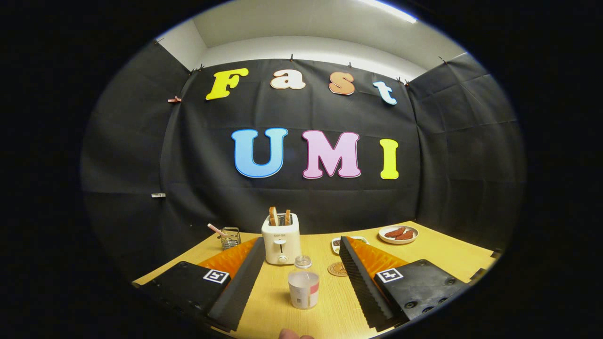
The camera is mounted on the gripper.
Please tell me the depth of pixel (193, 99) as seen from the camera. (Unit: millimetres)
710
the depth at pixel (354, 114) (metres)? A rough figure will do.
0.91
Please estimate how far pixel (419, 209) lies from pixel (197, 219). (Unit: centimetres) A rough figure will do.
161
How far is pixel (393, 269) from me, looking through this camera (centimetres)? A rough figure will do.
7
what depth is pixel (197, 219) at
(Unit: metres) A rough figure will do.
0.68
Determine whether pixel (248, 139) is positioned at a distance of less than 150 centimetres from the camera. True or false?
True.
